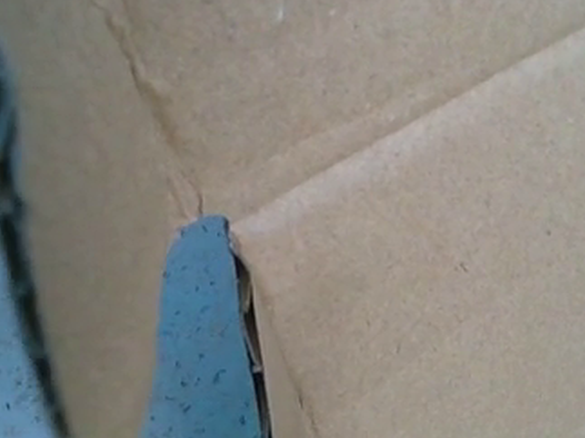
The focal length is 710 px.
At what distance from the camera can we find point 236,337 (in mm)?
268

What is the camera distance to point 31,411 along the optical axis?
24.5cm

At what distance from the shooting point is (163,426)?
24.8 cm

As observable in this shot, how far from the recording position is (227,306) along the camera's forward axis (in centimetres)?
27.4
